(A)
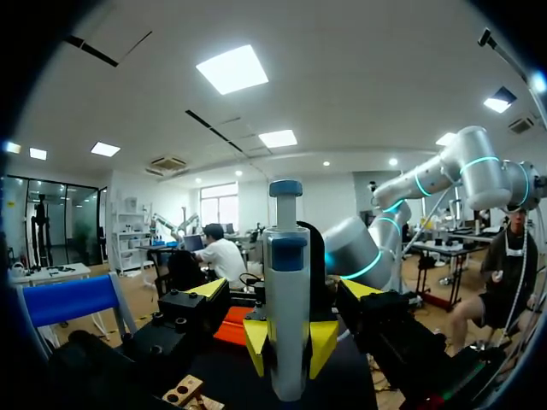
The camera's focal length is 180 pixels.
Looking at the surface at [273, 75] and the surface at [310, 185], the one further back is the surface at [310, 185].
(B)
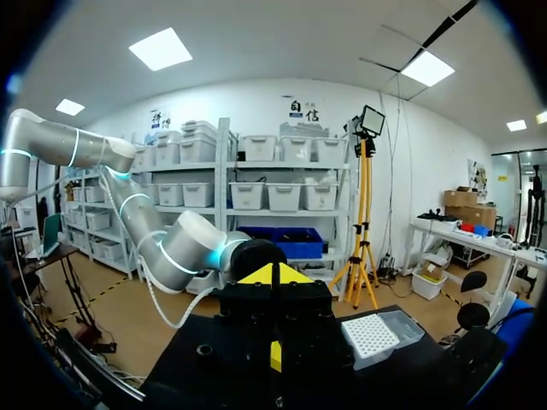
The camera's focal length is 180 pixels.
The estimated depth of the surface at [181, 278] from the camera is 0.29 m.
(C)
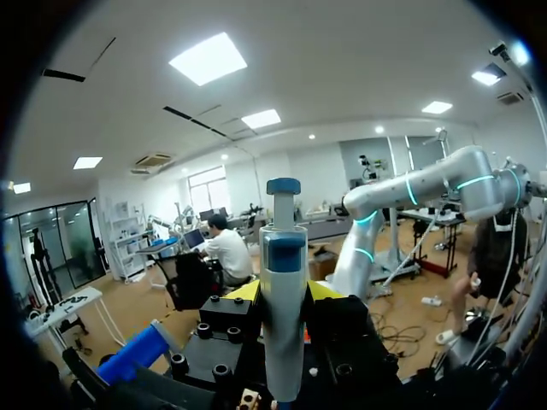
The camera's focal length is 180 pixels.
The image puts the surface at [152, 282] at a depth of 2.81 m.
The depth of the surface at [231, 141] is 3.75 m.
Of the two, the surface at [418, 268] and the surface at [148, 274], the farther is the surface at [148, 274].
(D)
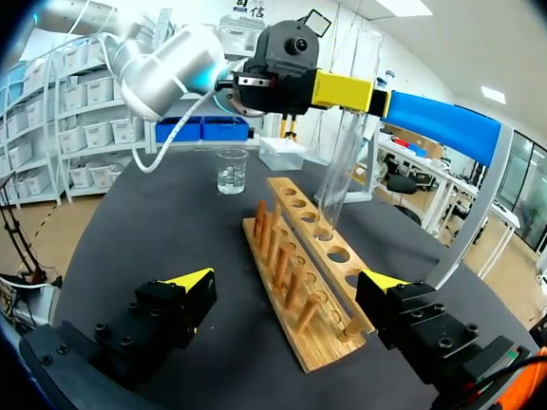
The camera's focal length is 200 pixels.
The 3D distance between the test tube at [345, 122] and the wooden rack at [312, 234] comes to 0.11 m.
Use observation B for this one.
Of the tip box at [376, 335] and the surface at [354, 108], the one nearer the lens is the tip box at [376, 335].
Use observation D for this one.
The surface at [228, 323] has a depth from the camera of 0.18 m.
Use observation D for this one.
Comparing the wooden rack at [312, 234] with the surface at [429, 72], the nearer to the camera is the wooden rack at [312, 234].
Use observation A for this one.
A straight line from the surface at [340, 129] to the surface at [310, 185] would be 2.65 m long.
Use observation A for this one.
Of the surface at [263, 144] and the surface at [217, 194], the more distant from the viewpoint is the surface at [217, 194].
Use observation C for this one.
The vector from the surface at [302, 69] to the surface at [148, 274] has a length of 4.18 m.
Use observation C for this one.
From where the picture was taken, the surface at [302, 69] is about 1.61 m away.
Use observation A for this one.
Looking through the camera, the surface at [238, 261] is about 1.91 m away.
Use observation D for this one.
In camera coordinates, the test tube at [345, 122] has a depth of 0.14 m.
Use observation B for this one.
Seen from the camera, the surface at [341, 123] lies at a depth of 2.03 m.
